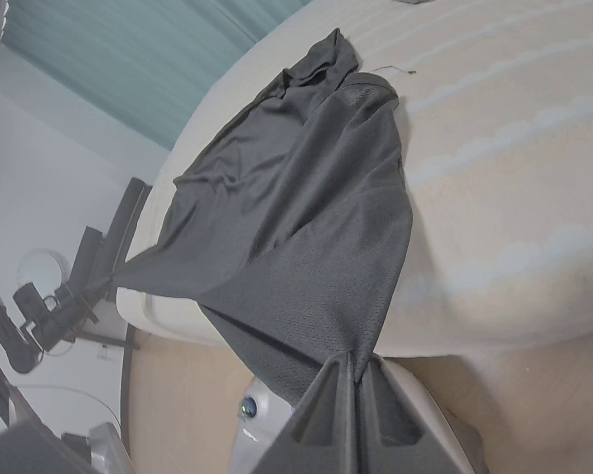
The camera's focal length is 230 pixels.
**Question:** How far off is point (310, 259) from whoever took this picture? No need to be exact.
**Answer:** Roughly 16 centimeters.

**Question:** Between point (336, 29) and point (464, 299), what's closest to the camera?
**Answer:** I'd say point (464, 299).

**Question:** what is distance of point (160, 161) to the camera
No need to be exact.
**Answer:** Somewhere near 243 centimeters.

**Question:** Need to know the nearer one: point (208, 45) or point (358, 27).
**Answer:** Closer: point (358, 27)

